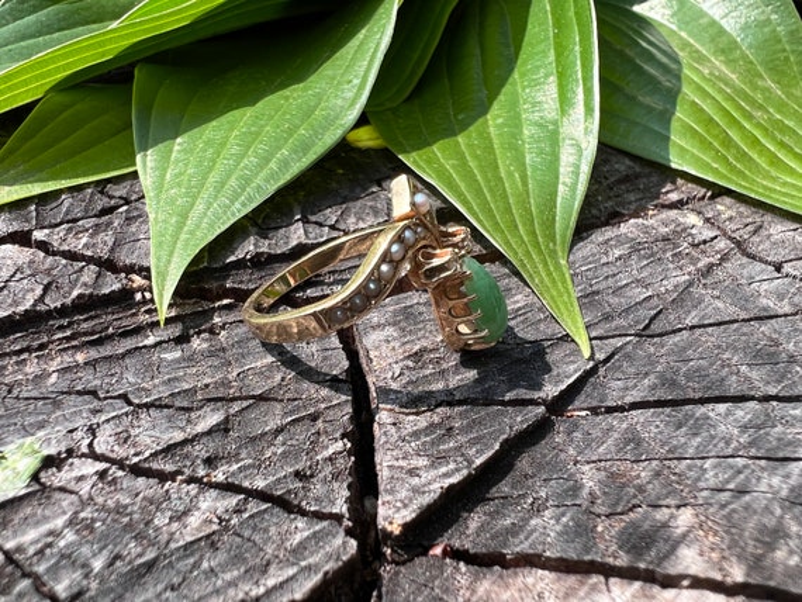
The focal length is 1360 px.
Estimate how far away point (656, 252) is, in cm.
14.3
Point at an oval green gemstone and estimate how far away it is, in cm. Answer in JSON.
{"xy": [486, 300], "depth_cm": 13.1}
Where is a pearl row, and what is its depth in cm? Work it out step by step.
Position in the image: (376, 279)
Edge pixels: (335, 327), (421, 227)
Apparent size = sqrt((421 - 335)^2 + (327 - 227)^2) = 132 px
Real size: about 1.3 cm
Distance = focal length * real size / apparent size = 1360 * 1.3 / 132 = 13.4 cm
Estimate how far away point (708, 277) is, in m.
0.138
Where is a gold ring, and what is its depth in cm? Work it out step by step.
Position in the image: (380, 272)
Edge pixels: (245, 303), (484, 269)
Apparent size = sqrt((484 - 245)^2 + (303 - 269)^2) = 241 px
Real size: about 2.4 cm
Distance = focal length * real size / apparent size = 1360 * 2.4 / 241 = 13.5 cm
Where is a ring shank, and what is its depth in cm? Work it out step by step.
Position in the image: (303, 272)
Edge pixels: (255, 334), (405, 221)
Apparent size = sqrt((405 - 255)^2 + (334 - 221)^2) = 188 px
Real size: about 1.9 cm
Distance = focal length * real size / apparent size = 1360 * 1.9 / 188 = 13.7 cm
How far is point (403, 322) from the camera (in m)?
0.137
